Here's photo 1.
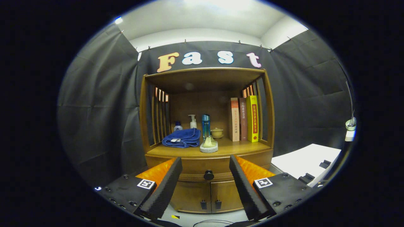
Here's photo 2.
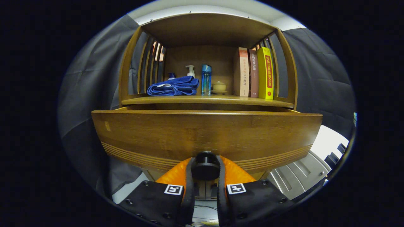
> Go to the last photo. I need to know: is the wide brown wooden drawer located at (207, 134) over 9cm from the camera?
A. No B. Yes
B
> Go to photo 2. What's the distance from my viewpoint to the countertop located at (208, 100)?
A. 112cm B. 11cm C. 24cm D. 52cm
C
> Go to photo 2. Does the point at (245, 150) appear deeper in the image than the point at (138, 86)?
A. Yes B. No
B
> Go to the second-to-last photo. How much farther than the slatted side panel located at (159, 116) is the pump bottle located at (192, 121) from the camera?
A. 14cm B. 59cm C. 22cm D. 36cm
A
